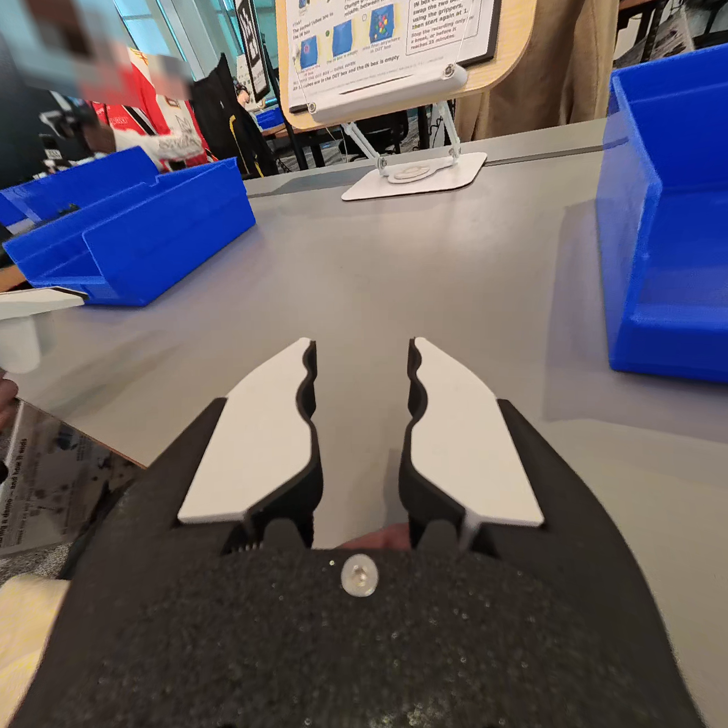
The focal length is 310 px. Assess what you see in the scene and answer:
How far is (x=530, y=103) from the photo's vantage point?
1392 millimetres

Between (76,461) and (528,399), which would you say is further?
(76,461)

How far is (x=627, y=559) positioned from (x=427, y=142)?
2.923 meters

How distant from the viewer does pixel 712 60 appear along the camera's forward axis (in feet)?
0.799

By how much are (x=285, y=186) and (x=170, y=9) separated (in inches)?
263.58

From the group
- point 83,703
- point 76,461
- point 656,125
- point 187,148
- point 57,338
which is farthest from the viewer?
point 187,148

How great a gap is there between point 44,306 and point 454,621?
0.327 meters

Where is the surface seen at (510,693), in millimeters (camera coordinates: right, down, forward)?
(18, 41, 38)

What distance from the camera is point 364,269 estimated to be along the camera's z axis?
13.37 inches

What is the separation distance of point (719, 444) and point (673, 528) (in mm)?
51

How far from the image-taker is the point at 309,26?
1.366 feet

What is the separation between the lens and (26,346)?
0.771ft

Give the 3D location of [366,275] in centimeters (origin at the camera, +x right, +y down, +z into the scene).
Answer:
(0.3, -9.6, 33.0)

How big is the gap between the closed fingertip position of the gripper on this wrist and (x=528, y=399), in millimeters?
107

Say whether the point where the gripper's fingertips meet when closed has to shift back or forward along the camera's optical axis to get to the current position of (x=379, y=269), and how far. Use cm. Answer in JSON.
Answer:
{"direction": "forward", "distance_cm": 19.0}

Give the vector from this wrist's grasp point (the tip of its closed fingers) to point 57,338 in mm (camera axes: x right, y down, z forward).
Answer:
(-406, -24, 262)

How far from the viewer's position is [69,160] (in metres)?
1.044

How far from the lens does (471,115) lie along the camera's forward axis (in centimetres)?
138.0

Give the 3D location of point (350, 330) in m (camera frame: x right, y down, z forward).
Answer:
(-0.012, -0.029, 0.266)

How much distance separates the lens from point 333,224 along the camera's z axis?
0.468 meters

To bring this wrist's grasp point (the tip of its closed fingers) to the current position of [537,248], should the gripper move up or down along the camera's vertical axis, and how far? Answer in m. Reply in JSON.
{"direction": "up", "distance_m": 0.100}

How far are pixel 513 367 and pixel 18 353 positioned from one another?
362mm

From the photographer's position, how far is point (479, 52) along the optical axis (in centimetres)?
33.6

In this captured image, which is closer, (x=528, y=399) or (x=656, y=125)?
(x=528, y=399)

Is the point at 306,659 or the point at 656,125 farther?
the point at 656,125

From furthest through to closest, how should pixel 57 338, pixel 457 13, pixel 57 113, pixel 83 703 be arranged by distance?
pixel 57 113 → pixel 57 338 → pixel 457 13 → pixel 83 703

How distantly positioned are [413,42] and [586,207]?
11.12 inches
